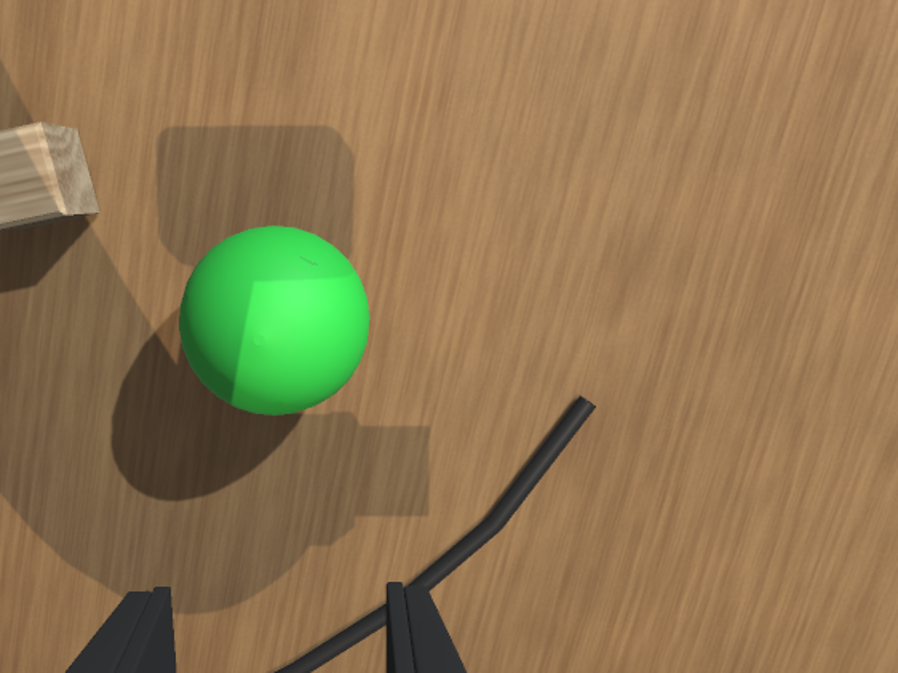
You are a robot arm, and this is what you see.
What is the projected distance from the fingertips to the ball along the approach direction? No need to be exact. Write numbers in words.
five centimetres
What forward distance along the gripper's pointing direction separates the fingertips from the cube? No need to be exact. Write numbers in words.
seven centimetres
Which horizontal and vertical shift centers the end effector on the ball? No need to be exact. Write numbers in words.
left zero centimetres; up four centimetres
Along the line the hand is pointing, how far ahead of the fingertips does the spot at pixel (639, 357) lie? No need to be exact. Write numbers in words.
nine centimetres
